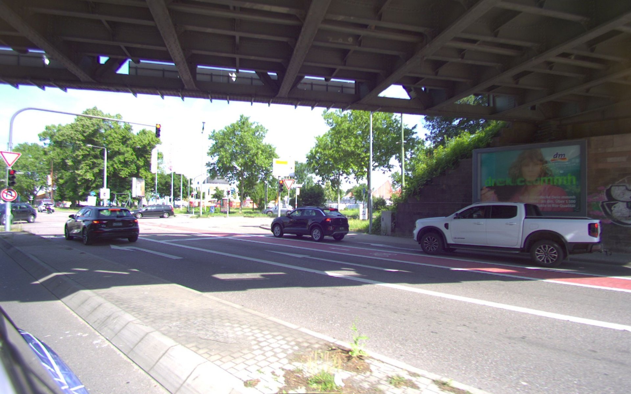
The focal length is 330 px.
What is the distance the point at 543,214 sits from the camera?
30.5 feet

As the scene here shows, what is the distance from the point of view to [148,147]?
7146 cm

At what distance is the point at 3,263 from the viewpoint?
8137mm

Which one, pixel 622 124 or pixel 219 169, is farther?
pixel 219 169

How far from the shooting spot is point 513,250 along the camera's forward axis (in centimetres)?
965

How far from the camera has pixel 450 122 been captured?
2539 centimetres

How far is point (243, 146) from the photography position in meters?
44.1

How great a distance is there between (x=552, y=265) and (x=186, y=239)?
42.7ft

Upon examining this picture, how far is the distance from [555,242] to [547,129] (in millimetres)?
7056

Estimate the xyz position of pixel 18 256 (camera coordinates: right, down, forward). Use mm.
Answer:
(-7675, 1554, 8618)

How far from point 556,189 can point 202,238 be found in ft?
48.0

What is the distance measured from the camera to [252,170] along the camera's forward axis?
144 ft

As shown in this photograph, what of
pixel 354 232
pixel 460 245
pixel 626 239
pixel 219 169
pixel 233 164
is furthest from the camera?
pixel 219 169

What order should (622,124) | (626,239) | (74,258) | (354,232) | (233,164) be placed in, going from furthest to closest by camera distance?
(233,164), (354,232), (622,124), (626,239), (74,258)

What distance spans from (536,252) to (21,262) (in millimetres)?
13418

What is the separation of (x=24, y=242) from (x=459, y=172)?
17455 millimetres

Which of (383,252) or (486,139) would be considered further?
(486,139)

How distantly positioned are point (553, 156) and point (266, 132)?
38814 millimetres

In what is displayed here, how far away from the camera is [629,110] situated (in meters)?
12.4

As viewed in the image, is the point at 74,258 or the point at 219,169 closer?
the point at 74,258

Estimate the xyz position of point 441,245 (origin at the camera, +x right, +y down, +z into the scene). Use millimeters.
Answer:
(4447, 1623, 11102)

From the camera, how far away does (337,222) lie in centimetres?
1467

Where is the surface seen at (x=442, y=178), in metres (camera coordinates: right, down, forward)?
(6.35, -0.82, 15.72)
